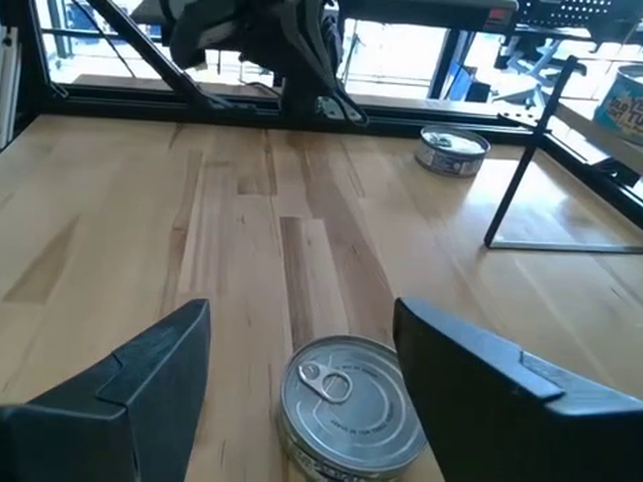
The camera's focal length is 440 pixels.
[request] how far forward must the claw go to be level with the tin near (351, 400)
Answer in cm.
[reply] 10.1 cm
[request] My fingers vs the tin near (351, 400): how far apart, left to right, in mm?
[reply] 36 mm right
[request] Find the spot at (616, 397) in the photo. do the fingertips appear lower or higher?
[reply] higher
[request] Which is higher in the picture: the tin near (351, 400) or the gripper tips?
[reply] the gripper tips
